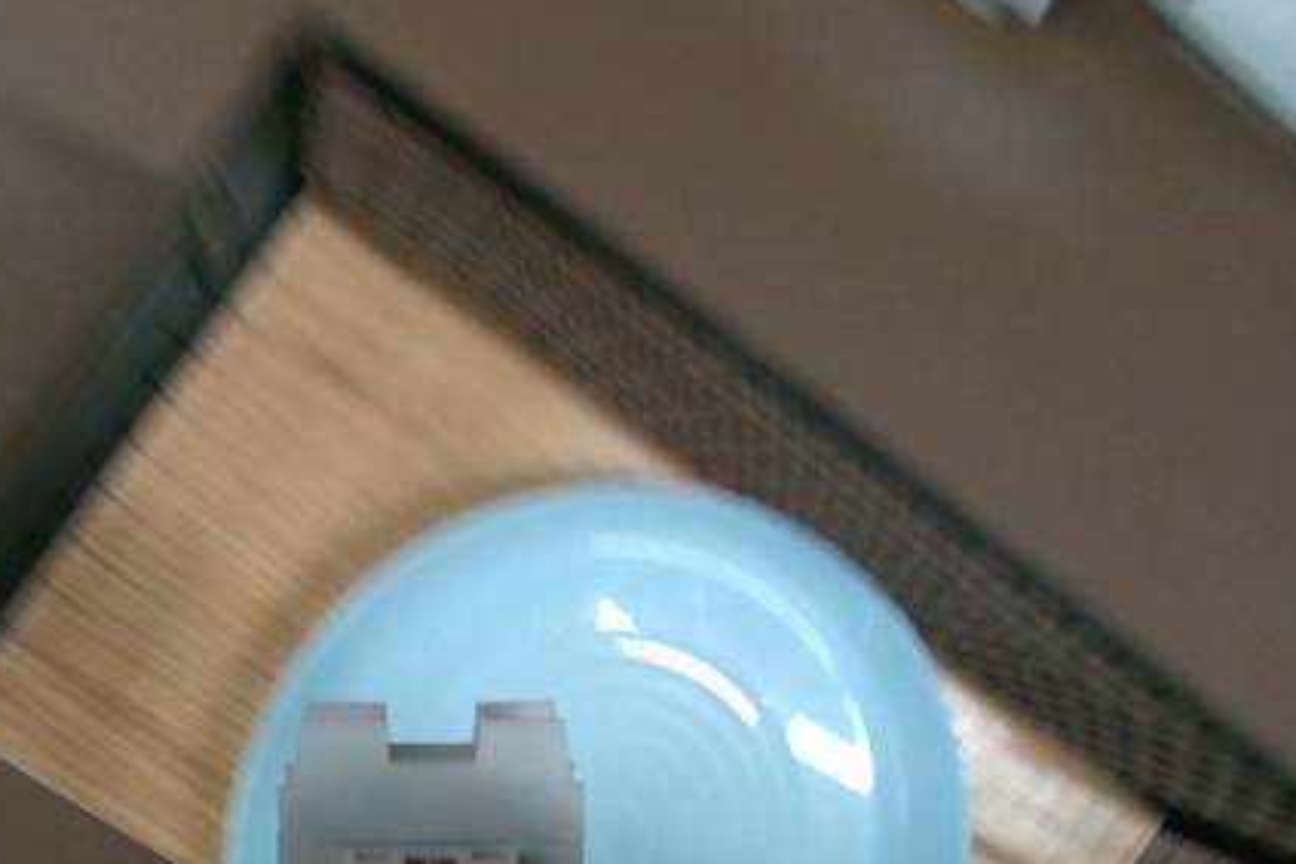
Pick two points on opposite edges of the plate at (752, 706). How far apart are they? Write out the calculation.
Physical span ≈ 15.9 cm
Edges: (313, 631), (966, 853)
Apparent span = √((966 − 313)² + (853 − 631)²) = 690 px
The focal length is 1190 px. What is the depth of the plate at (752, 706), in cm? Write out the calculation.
Depth = focal length × physical span / apparent span = 1190 × 15.9 / 690 = 27.4 cm
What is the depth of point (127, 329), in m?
0.26
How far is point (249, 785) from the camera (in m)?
0.26
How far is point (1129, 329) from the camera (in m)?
0.48
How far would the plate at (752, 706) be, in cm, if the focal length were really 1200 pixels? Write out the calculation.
Depth = focal length × physical span / apparent span = 1200 × 15.9 / 690 = 27.7 cm
